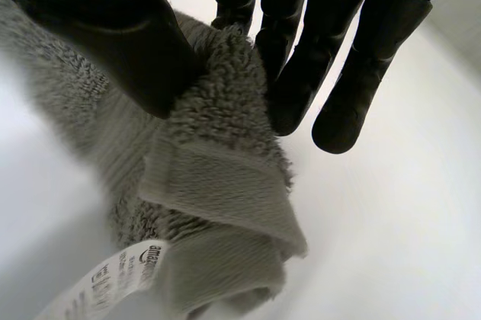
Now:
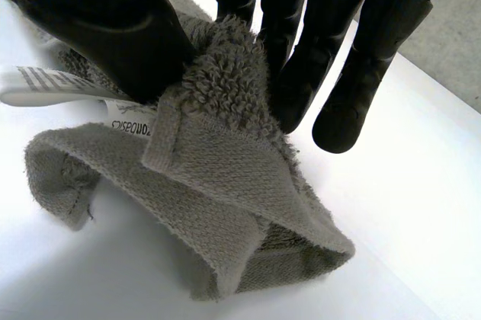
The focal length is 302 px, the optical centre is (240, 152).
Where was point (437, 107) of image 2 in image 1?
[412, 62]
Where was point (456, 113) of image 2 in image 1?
[433, 69]
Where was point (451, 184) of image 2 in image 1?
[391, 137]
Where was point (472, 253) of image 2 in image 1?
[384, 198]
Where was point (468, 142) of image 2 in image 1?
[431, 100]
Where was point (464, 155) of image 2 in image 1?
[420, 111]
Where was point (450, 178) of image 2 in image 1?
[393, 133]
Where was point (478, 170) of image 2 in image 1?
[428, 127]
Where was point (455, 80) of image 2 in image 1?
[445, 34]
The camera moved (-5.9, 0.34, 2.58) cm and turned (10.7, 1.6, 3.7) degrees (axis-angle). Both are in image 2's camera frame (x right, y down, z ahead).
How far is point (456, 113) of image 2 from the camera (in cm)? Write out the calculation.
In image 1: (433, 69)
Lens distortion: small
Corrected for the turn = (433, 69) rotated by (-10.7, -1.6, -3.7) degrees = (411, 117)
Parallax in x = 411 − 456 = -45 px
Pixels from centre = 411 − 240 = 171 px
Depth = (focal length × move right − pixels from centre × move ahead) ÷ parallax = (302 × (-5.9) − 171 × 2.58) ÷ (-45) = (-1781.8 − 441.18) ÷ (-45) = -2222.98 ÷ (-45) = 49.4 cm
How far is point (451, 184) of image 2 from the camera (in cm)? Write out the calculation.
In image 1: (391, 137)
Lens distortion: small
Corrected for the turn = (391, 137) rotated by (-10.7, -1.6, -3.7) degrees = (382, 184)
Parallax in x = 382 − 451 = -69 px
Pixels from centre = 382 − 240 = 142 px
Depth = (focal length × move right − pixels from centre × move ahead) ÷ parallax = (302 × (-5.9) − 142 × 2.58) ÷ (-69) = (-1781.8 − 366.36) ÷ (-69) = -2148.16 ÷ (-69) = 31.1 cm
